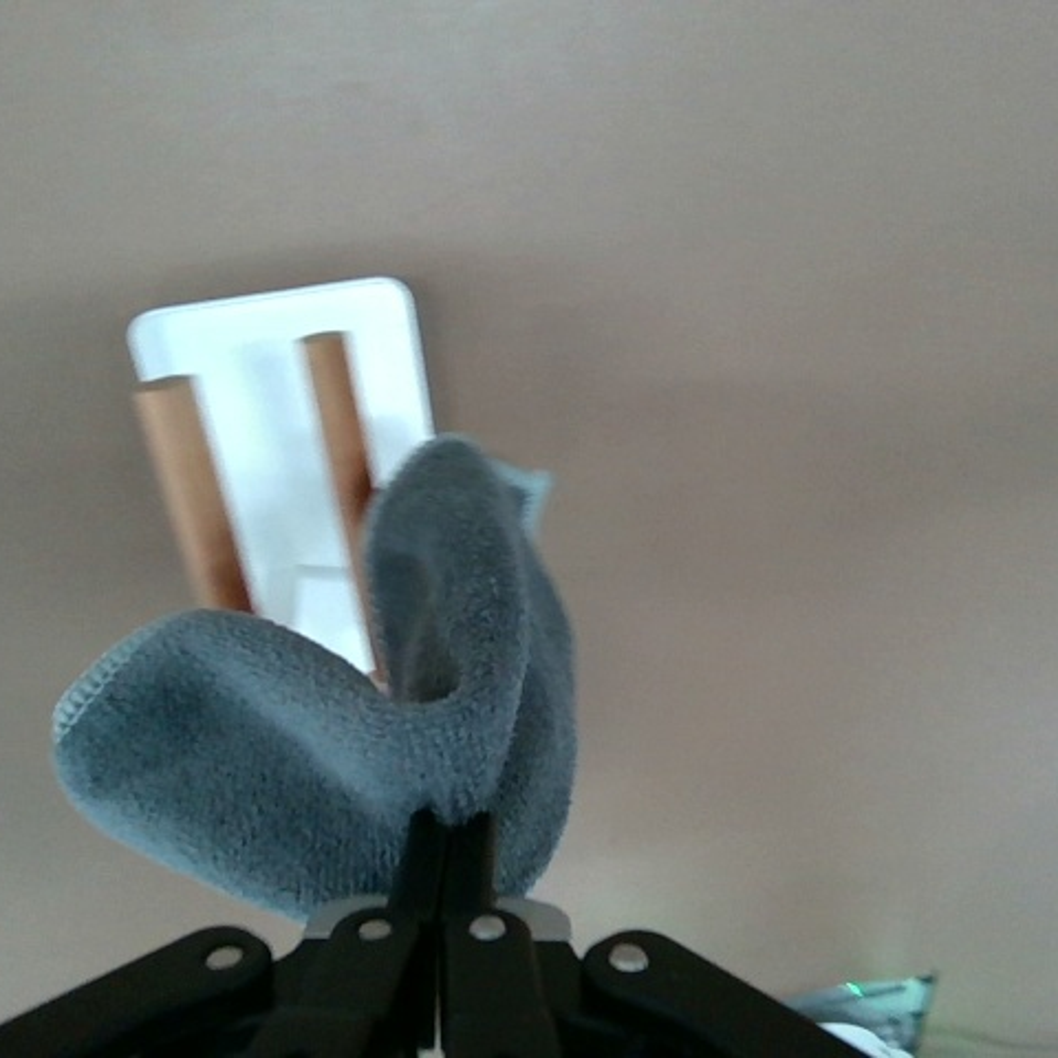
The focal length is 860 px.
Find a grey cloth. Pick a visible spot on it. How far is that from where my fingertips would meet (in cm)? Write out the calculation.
Where the fingertips would meet: at (451, 861), depth ≈ 16.4 cm
Grey cloth: at (221, 743), depth ≈ 16.7 cm
Ahead = object depth - fingertip depth = 16.7 - 16.4 = 0.3 cm
Right of the fingertips ≈ -4.5 cm
Down from the fingertips ≈ -2.2 cm
Distance = √(ahead² + right² + down²) = √(0.3² + (-4.5)² + (-2.2)²) = 5.0 cm
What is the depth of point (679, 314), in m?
0.362
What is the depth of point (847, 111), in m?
0.338
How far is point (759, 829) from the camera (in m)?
0.508
